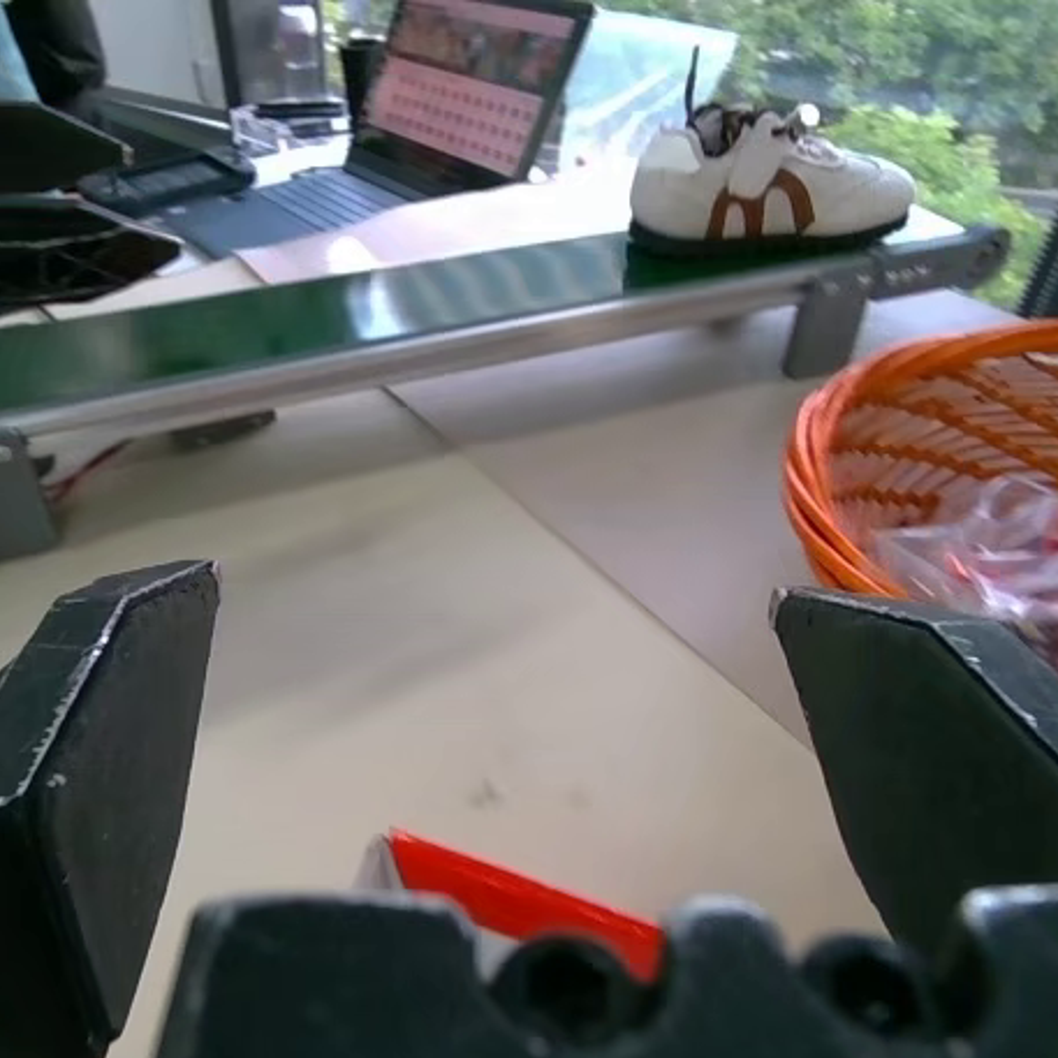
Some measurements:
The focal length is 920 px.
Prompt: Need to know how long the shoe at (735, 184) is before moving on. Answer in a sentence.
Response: It measures roughly 14.8 cm.

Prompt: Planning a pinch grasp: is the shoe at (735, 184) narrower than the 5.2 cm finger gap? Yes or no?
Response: no

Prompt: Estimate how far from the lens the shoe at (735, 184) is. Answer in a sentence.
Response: It's roughly 46.4 cm from the lens.

